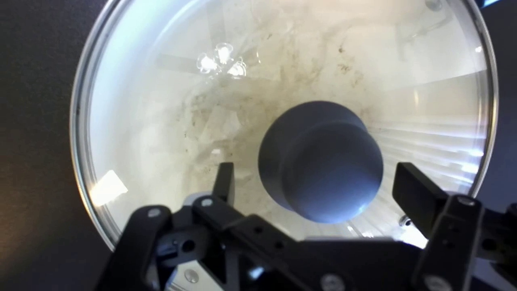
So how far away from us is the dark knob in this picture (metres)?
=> 0.141
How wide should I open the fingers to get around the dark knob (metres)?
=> 0.063
